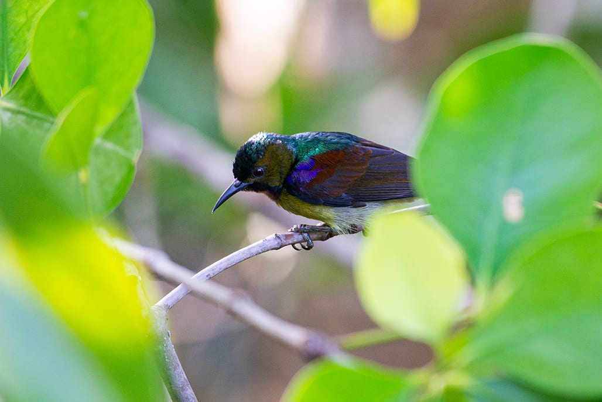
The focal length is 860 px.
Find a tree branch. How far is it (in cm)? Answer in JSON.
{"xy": [236, 299], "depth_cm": 35.1}
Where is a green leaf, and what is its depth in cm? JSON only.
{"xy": [410, 275], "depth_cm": 30.0}
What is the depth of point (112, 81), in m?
0.34
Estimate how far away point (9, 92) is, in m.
0.35
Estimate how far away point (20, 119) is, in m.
0.35
